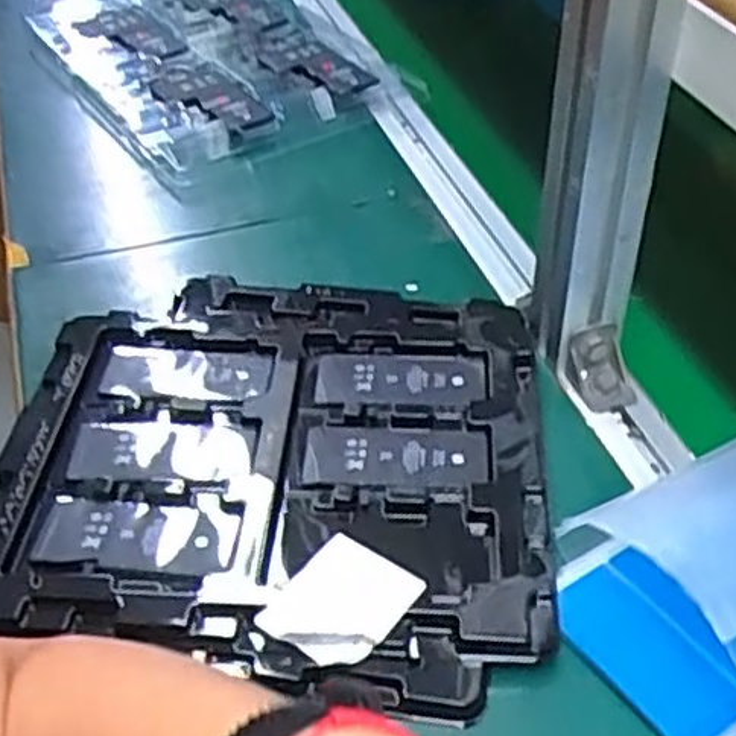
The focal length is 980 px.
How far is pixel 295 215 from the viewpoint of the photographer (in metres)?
0.688

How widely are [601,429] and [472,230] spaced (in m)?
0.383

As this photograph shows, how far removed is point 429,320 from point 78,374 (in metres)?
0.202

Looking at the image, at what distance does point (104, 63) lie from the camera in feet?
2.892

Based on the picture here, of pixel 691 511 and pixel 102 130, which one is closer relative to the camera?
pixel 691 511

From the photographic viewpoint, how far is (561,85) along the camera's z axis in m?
0.479

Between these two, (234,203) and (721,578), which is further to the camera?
(234,203)

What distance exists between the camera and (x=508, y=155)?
1.524 metres

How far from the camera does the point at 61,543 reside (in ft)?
1.505

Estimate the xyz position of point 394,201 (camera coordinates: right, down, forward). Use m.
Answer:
(0.019, -0.118, 0.696)

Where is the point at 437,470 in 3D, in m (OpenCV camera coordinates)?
(0.035, 0.051, 0.491)

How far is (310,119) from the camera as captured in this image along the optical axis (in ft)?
2.514

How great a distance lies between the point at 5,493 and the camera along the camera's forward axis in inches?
18.87

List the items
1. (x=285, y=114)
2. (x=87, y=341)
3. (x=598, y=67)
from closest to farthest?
(x=598, y=67)
(x=87, y=341)
(x=285, y=114)

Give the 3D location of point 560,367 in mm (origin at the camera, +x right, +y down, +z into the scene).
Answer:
(110, 0, 559)

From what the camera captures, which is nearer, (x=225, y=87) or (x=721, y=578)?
(x=721, y=578)

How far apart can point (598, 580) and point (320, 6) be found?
67.9cm

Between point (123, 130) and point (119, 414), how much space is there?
34.1 centimetres

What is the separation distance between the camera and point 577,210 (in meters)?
0.499

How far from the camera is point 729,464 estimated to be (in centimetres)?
46.7

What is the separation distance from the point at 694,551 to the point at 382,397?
0.184m

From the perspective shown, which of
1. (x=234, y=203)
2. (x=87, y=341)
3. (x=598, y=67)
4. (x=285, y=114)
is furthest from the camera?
(x=285, y=114)

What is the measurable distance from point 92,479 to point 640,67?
1.076 ft
